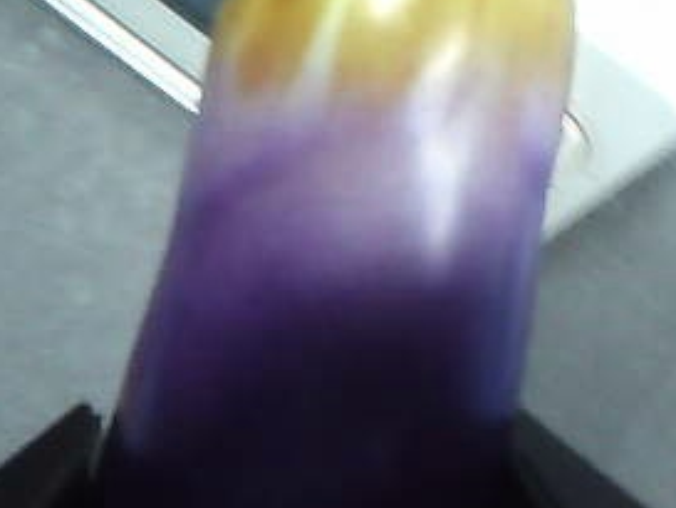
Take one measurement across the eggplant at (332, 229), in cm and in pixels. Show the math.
Physical size: about 3.2 cm
Opposite edges: (176, 205), (534, 260)
Apparent size = sqrt((534 - 176)^2 + (260 - 205)^2) = 362 px
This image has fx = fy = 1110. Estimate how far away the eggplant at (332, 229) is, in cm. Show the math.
Distance from the camera = focal length * physical size / apparent size = 1110 * 3.2 / 362 = 9.8 cm
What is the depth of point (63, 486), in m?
0.101
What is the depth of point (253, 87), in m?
0.096
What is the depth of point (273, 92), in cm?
9.5
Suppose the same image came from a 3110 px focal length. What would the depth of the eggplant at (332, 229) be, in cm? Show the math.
Distance from the camera = focal length * physical size / apparent size = 3110 * 3.2 / 362 = 27.5 cm
